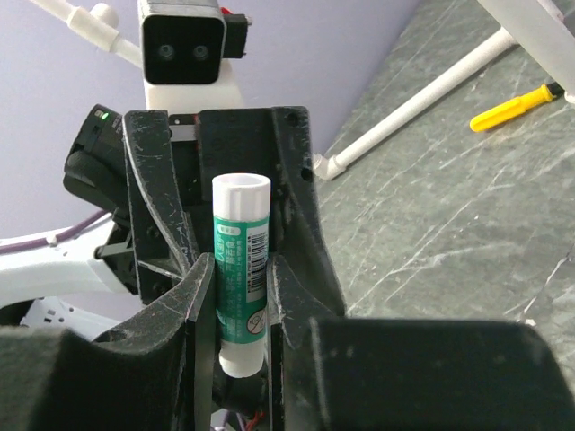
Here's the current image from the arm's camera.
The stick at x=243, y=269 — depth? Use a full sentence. The distance between the lens and the stick at x=243, y=269 is 13.3 cm.
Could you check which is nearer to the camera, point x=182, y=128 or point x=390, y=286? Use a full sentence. The nearer to the camera, of point x=182, y=128 and point x=390, y=286, is point x=182, y=128.
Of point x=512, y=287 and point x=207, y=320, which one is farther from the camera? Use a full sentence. Comparing how far point x=207, y=320 and point x=512, y=287 are from the camera, the farther is point x=512, y=287.
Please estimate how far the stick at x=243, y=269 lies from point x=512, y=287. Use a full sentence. The direct distance between the stick at x=243, y=269 and point x=512, y=287 works out to 32.7 cm.
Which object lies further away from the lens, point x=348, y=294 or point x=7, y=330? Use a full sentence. When point x=348, y=294 and point x=7, y=330 are compared by camera distance, the farther is point x=348, y=294.
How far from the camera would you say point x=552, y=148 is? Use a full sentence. As far as I can tell, point x=552, y=148 is 40.4 cm from the camera.
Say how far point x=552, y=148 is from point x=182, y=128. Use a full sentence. Taking depth into account, point x=552, y=148 and point x=182, y=128 are 37.9 cm apart.
